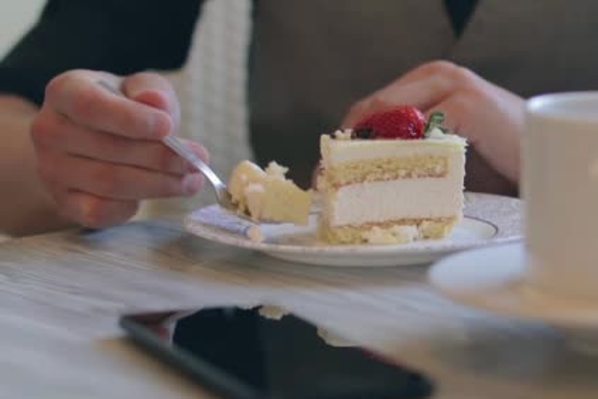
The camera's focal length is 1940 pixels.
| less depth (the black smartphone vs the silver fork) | the black smartphone |
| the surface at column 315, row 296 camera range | 85 centimeters |
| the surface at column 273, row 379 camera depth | 70 centimeters |
